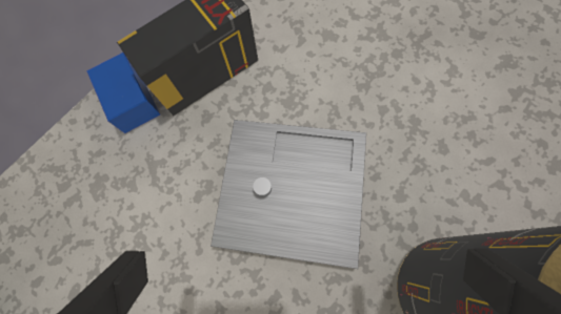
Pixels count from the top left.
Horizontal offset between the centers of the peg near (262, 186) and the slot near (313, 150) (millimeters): 44
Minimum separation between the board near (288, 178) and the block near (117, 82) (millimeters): 62
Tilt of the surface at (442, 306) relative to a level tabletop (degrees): 90
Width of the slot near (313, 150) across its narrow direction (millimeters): 23
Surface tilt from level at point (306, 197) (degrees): 0
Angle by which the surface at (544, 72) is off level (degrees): 0
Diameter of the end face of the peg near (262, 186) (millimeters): 12
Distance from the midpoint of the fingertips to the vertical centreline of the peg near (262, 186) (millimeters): 51
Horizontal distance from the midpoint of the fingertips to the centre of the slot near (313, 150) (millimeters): 74
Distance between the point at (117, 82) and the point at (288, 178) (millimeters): 145
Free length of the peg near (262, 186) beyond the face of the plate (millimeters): 9
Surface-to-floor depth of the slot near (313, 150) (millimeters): 3
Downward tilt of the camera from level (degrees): 72
